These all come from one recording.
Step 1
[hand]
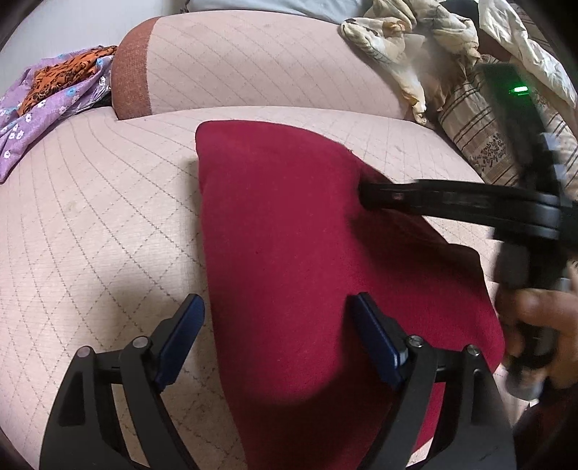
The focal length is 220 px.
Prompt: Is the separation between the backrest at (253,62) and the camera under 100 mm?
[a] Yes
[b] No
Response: [b]

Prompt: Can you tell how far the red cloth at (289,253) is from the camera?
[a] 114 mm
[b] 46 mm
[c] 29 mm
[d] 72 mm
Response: [a]

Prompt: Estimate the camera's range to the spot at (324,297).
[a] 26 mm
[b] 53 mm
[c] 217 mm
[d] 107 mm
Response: [d]

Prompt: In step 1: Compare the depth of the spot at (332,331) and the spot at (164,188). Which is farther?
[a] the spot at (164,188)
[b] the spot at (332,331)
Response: [a]

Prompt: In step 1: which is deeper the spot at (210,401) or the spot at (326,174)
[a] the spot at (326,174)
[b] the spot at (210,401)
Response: [a]

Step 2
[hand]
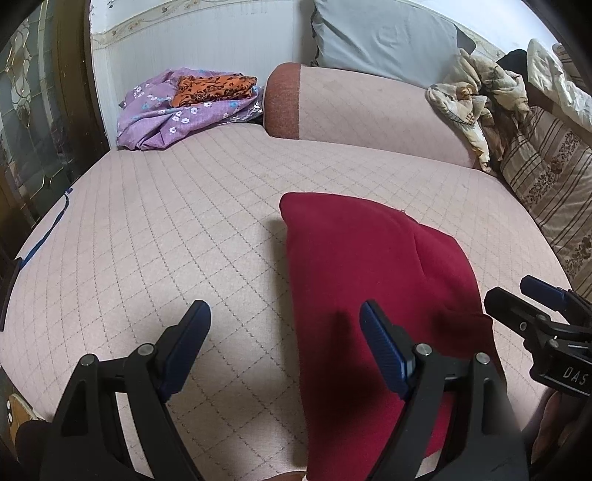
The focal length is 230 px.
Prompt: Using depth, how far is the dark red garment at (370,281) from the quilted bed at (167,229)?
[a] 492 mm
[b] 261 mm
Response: [b]

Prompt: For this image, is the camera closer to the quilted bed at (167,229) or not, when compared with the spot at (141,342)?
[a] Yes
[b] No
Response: [b]

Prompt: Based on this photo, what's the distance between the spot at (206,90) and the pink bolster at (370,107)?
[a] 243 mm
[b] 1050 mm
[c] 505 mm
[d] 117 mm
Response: [c]

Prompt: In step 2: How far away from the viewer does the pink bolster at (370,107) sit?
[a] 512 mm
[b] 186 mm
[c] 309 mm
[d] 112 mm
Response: [a]

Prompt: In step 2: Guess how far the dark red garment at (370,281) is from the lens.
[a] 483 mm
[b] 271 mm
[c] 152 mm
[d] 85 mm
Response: [c]

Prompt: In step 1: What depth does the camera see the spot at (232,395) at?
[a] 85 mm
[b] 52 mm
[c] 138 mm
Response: [a]

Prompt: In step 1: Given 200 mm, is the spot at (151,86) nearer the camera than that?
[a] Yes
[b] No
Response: [b]

